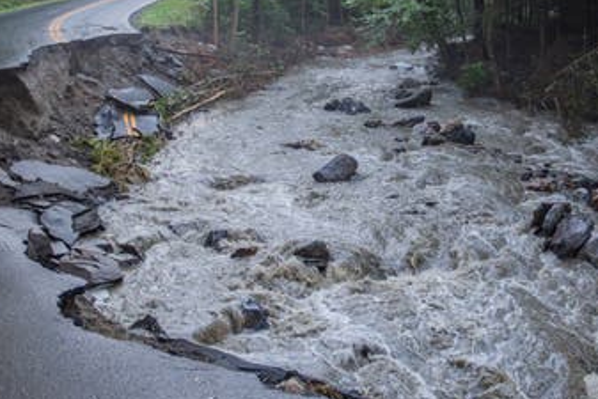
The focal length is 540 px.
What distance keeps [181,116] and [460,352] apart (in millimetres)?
11366

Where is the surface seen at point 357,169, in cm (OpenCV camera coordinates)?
(114, -59, 1010)

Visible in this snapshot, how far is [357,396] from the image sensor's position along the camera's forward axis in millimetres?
3998

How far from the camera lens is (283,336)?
5.08m

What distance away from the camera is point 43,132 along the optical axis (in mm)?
10851

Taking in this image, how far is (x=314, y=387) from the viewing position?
13.2 ft

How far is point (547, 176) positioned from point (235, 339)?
258 inches

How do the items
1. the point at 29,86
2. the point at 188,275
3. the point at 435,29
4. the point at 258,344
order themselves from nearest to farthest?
1. the point at 258,344
2. the point at 188,275
3. the point at 29,86
4. the point at 435,29

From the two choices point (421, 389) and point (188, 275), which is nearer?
point (421, 389)

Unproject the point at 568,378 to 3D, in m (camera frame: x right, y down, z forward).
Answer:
(2.15, 1.42, 4.22)

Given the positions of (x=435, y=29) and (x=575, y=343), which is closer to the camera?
(x=575, y=343)

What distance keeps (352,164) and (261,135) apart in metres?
3.68

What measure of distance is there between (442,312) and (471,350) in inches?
26.3

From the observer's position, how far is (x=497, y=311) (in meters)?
5.26

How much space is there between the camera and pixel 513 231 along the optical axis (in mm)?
7029

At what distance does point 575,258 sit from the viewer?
6185mm

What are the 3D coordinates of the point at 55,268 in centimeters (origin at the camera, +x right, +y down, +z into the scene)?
(-242, 66, 596)

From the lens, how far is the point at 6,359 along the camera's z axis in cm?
404

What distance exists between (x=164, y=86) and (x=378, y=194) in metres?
9.17

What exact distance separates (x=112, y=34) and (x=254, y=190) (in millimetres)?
9802

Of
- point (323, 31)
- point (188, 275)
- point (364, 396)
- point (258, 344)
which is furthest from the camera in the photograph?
point (323, 31)

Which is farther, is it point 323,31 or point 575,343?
point 323,31

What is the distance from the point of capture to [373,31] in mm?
17464
